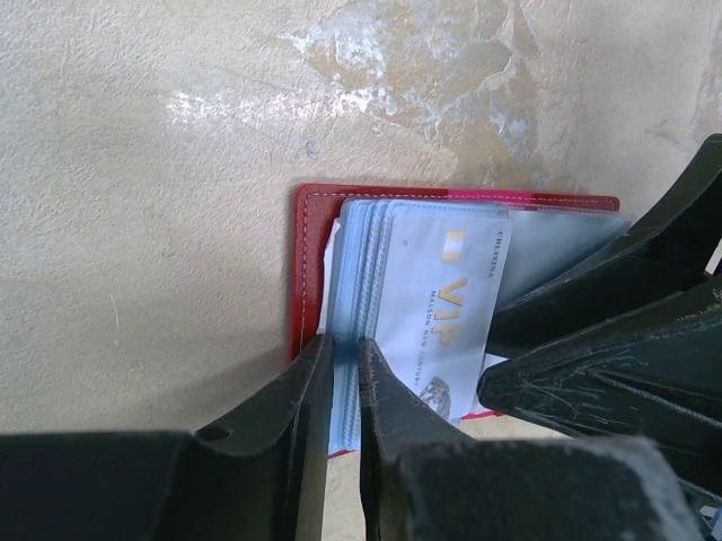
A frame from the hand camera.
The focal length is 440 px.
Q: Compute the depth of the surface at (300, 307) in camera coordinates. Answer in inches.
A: Roughly 5.7 inches
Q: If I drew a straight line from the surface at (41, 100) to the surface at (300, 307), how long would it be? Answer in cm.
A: Roughly 8.6 centimeters
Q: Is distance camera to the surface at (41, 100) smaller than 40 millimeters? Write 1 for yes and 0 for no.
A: 0
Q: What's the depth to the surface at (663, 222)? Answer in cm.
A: Roughly 15.9 centimeters
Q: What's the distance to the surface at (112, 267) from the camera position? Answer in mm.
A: Roughly 117 millimeters
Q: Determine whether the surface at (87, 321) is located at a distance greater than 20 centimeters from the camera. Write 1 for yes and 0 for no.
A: 0
